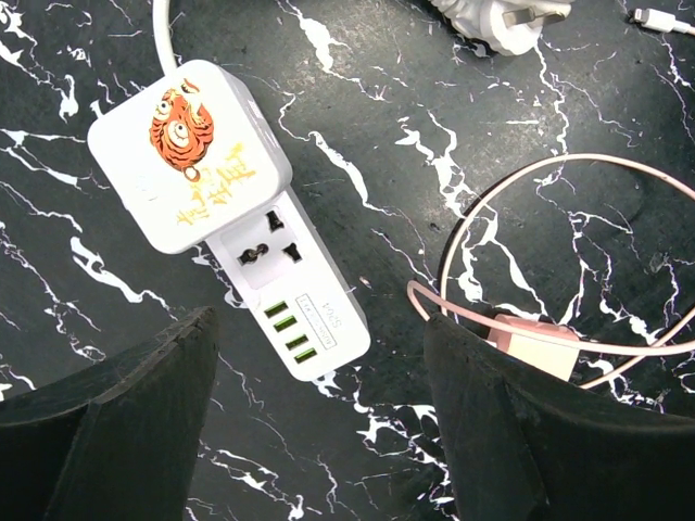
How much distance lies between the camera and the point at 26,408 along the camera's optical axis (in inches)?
2.71

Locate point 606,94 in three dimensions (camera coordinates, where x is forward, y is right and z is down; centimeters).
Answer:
(26.0, 14.0, -9.0)

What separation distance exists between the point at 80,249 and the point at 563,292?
0.286 metres

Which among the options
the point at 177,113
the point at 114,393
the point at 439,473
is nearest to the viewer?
the point at 114,393

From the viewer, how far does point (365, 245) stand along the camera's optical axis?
27.3 cm

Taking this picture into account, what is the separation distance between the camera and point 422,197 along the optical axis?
0.878 ft

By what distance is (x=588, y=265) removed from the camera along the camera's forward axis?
11.23 inches

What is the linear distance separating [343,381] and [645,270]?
19.5 cm

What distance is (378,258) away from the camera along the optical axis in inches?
10.85

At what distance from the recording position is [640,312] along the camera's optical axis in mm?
296

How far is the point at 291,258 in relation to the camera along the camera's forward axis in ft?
0.790

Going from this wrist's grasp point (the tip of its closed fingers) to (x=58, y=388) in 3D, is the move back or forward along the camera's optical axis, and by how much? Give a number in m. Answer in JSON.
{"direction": "back", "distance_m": 0.067}

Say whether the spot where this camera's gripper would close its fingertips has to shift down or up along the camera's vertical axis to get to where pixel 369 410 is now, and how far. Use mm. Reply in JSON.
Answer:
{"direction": "down", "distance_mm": 78}

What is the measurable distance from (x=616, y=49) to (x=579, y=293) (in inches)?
5.39

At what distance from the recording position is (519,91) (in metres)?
0.256

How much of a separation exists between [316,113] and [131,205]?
4.70 inches

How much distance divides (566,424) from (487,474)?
3.5cm

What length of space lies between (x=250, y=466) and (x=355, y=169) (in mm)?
205

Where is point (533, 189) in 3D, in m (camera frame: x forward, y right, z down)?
(0.271, 0.105, -0.040)

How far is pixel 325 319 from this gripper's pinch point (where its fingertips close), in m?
0.102

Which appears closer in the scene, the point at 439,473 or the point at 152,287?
the point at 152,287

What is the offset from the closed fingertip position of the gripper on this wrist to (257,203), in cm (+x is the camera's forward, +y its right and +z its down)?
(2.3, -2.4, -4.0)

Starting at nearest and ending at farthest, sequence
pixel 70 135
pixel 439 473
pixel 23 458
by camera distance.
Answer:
1. pixel 23 458
2. pixel 70 135
3. pixel 439 473

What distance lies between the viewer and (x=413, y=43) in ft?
0.808

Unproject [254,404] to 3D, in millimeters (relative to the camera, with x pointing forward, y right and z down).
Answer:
(296, -59, 92)

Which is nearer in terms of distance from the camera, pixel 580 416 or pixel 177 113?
pixel 580 416

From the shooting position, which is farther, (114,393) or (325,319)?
(325,319)
